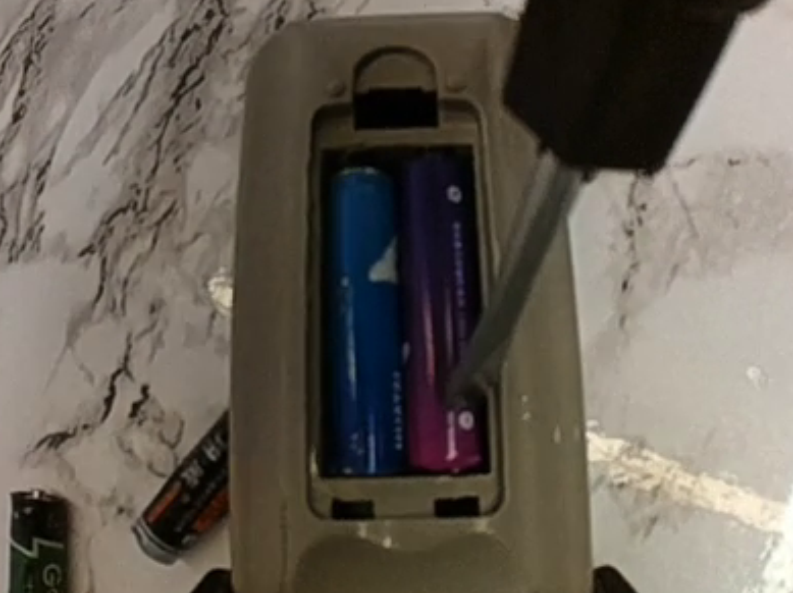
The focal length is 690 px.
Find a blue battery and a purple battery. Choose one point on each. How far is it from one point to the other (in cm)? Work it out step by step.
Blue battery: at (363, 345), depth ≈ 9.0 cm
Purple battery: at (441, 247), depth ≈ 9.4 cm
Difference in the image plane ≈ 1.6 cm
Depth difference = 9.4 - 9.0 = 0.4 cm
Straight-line distance = √(difference in the image plane² + depth difference²) = √(1.6² + 0.4²) = 1.6 cm
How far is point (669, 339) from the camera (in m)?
0.11
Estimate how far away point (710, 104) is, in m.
0.12
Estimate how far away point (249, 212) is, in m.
0.10
